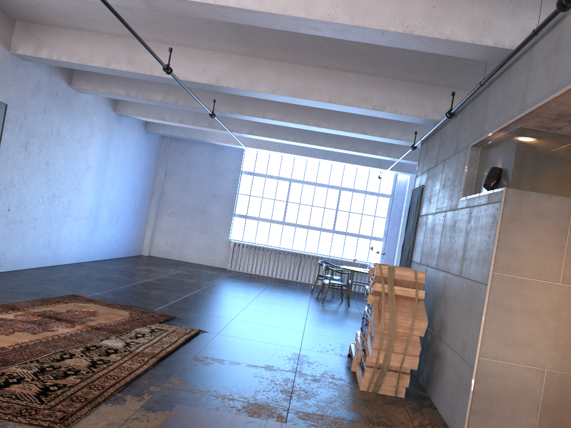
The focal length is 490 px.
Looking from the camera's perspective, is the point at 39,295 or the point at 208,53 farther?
the point at 208,53

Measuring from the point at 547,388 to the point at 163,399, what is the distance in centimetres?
310

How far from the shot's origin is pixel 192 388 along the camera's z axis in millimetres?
4309

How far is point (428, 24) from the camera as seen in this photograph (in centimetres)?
453

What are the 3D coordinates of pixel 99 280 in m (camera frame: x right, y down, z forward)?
(-3.78, 1.02, 9.01)

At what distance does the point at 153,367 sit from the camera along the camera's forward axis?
4698mm

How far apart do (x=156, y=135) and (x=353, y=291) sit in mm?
7259

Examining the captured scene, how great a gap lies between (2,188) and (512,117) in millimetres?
7628

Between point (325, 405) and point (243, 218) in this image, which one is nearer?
point (325, 405)

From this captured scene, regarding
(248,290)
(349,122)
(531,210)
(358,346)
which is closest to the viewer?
(531,210)

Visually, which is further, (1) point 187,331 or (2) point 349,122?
(2) point 349,122

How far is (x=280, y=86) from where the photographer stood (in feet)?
24.4

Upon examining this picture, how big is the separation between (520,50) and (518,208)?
1366 millimetres

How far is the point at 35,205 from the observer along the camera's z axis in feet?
29.3

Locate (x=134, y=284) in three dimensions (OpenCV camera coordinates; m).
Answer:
(-3.21, 1.12, 9.23)

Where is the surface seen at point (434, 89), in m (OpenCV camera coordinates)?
(1.90, -2.01, 7.34)

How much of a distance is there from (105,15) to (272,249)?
29.5ft

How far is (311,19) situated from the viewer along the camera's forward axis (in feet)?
15.0

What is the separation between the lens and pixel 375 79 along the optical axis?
7.38 metres

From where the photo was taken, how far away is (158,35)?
7.17 meters

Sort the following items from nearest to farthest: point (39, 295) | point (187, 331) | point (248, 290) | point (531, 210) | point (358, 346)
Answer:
point (531, 210) → point (358, 346) → point (187, 331) → point (39, 295) → point (248, 290)

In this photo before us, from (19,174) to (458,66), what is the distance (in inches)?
282

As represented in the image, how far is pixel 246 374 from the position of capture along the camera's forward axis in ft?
16.2
